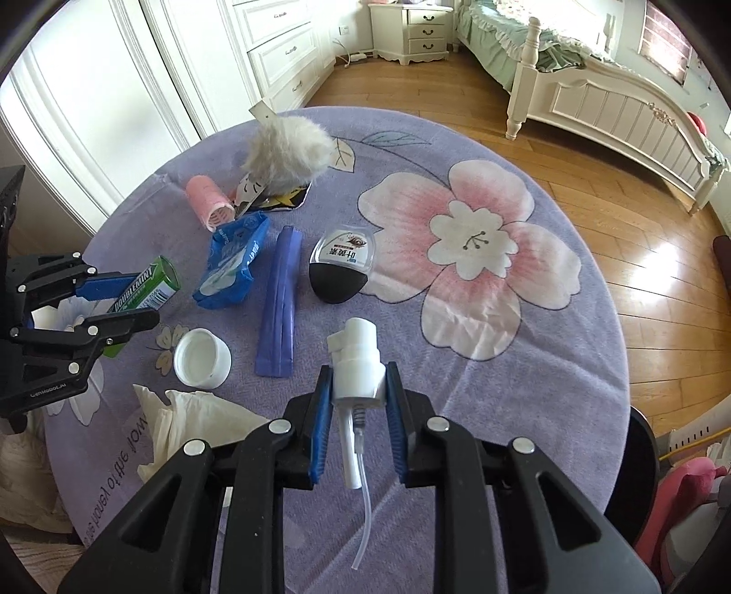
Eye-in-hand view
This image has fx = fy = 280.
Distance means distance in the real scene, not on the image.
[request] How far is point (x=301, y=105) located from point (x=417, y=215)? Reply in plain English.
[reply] ~1610 millimeters
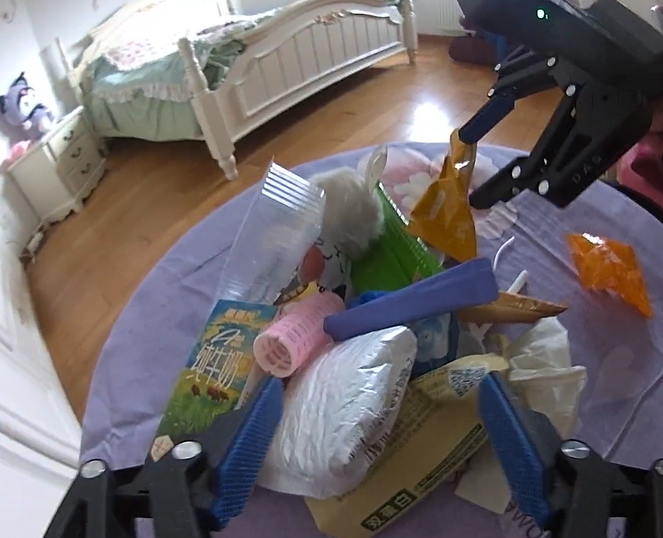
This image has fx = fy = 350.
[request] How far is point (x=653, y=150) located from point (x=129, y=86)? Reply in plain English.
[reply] ~2360 millimeters
